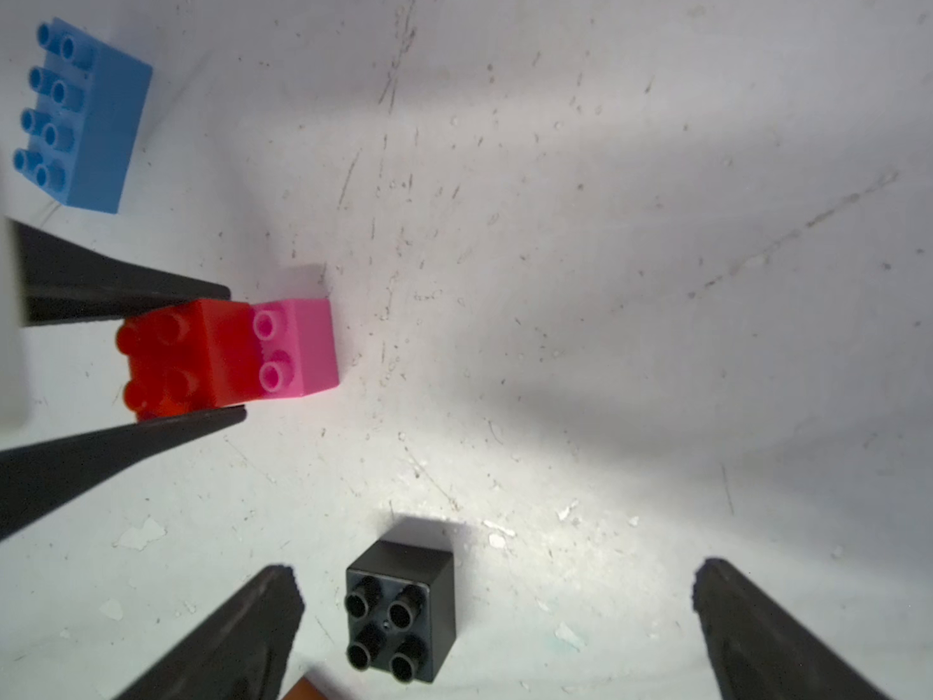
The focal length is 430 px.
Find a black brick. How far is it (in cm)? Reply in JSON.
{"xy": [402, 604], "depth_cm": 13.3}
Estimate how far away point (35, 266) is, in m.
0.098
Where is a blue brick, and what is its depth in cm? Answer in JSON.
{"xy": [81, 114], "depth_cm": 17.1}
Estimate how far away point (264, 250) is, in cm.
17.1
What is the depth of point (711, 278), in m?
0.121
